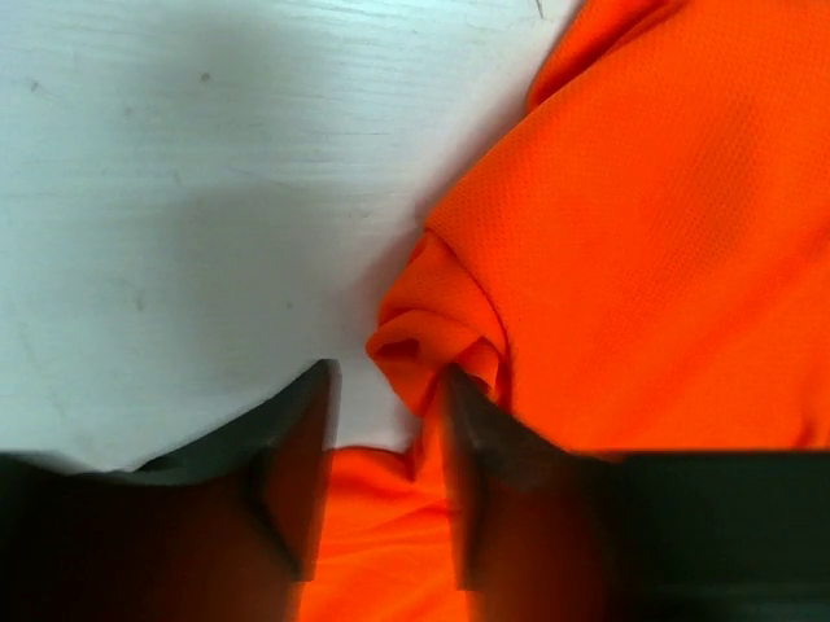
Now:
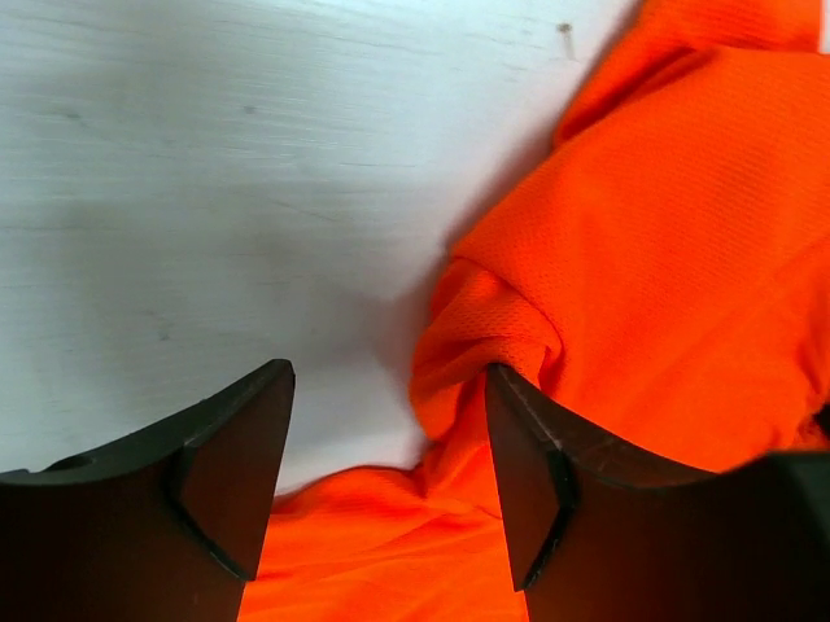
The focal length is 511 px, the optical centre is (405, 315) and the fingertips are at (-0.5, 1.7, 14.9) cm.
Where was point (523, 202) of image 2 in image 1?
[490, 174]
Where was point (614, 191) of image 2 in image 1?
[587, 159]
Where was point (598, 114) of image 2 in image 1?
[576, 73]
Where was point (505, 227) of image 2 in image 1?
[469, 203]
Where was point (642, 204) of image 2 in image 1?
[617, 172]
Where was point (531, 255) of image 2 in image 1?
[494, 239]
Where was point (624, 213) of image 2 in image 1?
[598, 183]
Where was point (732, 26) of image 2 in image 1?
out of view
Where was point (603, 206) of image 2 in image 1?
[575, 177]
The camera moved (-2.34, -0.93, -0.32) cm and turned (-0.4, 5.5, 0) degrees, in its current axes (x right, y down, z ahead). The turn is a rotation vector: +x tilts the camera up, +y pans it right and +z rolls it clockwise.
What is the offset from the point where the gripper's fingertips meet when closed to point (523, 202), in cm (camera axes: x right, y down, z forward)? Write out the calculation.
Same point in image 1: (490, 174)
Lens distortion: small
Without the rotation = (490, 174) rotated by (0.4, -5.5, 0) degrees = (440, 172)
Parallax in x = 440 - 523 = -83 px
Pixels from centre = 440 - 405 = 35 px
Depth = (focal length × move right - pixels from centre × move ahead) / parallax = (511 × (-2.34) - 35 × (-0.32)) / (-83) = (-1195.74 - (-11.2)) / (-83) = -1184.54 / (-83) = 14.3 cm
Right of the camera = (x - centre x) × depth / focal length = (523 - 405) × 14.3 / 511 = 3.3 cm
Down from the camera = (y - centre y) × depth / focal length = (202 - 315) × 14.3 / 511 = -3.2 cm
From the fingertips = (right, down, depth) - fingertips = (3.3, -3.2, 14.3) - (-0.5, 1.7, 14.9) = (3.8, -4.9, -0.6) cm
Between the fingers? no
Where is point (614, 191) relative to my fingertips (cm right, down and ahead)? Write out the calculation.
Same point in image 1: (587, 159)
Lens distortion: small
Without the rotation = (587, 159) rotated by (0.4, -5.5, 0) degrees = (534, 160)
Parallax in x = 534 - 614 = -80 px
Pixels from centre = 534 - 405 = 129 px
Depth = (focal length × move right - pixels from centre × move ahead) / parallax = (511 × (-2.34) - 129 × (-0.32)) / (-80) = (-1195.74 - (-41.28)) / (-80) = -1154.46 / (-80) = 14.4 cm
Right of the camera = (x - centre x) × depth / focal length = (614 - 405) × 14.4 / 511 = 5.9 cm
Down from the camera = (y - centre y) × depth / focal length = (191 - 315) × 14.4 / 511 = -3.5 cm
From the fingertips = (right, down, depth) - fingertips = (5.9, -3.5, 14.4) - (-0.5, 1.7, 14.9) = (6.4, -5.2, -0.5) cm
Between the fingers? no
